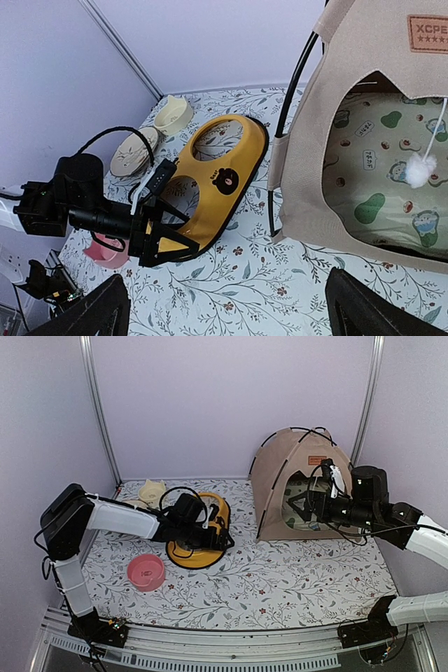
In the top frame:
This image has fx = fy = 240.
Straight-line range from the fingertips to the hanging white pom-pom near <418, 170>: 15 in.
